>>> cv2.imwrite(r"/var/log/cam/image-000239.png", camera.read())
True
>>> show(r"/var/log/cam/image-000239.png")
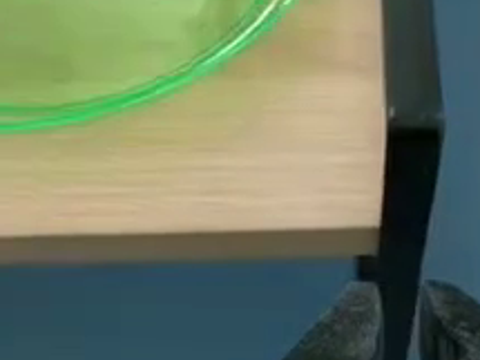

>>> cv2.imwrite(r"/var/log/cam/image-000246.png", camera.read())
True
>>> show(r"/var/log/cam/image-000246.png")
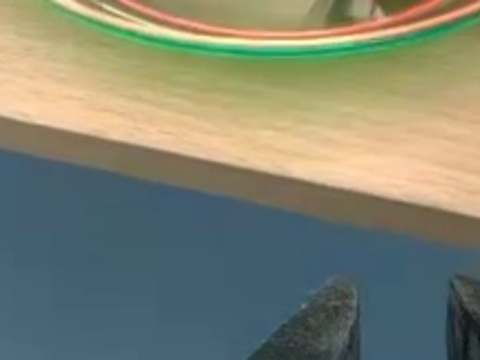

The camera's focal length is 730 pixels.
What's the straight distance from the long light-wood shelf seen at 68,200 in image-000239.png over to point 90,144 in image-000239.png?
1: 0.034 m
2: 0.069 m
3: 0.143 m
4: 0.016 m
4
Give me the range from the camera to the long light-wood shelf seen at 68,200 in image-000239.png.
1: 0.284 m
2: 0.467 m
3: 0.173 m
3
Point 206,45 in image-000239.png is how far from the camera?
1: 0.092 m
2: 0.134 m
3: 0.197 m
3
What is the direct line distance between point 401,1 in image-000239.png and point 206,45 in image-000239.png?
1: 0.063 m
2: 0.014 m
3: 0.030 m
1
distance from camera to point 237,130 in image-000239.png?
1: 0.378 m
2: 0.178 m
2
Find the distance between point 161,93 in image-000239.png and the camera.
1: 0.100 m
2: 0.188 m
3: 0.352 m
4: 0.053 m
2
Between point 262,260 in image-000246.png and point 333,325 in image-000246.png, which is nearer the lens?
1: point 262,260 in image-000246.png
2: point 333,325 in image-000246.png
2
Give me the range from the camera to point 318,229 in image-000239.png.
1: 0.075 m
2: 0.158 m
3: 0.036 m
2
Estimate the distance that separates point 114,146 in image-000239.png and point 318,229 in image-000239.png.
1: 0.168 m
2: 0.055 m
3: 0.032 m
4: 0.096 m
2
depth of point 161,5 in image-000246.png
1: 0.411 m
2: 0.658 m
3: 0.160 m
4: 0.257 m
3
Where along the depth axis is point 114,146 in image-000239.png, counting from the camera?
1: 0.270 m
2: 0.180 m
2
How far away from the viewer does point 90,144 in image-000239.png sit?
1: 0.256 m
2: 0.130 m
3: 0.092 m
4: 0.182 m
4
